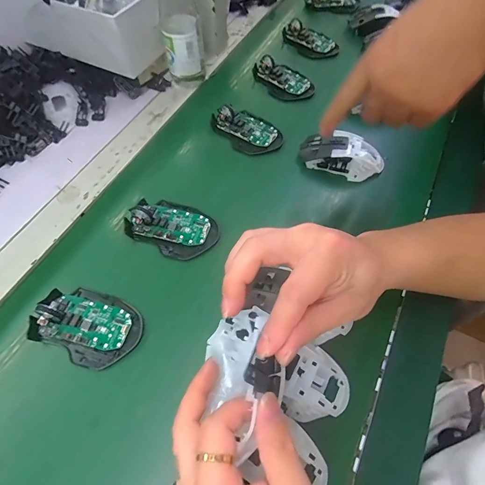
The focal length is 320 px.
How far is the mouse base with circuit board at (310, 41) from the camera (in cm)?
62.5
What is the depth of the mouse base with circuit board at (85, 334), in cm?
34.5
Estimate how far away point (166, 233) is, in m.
0.400
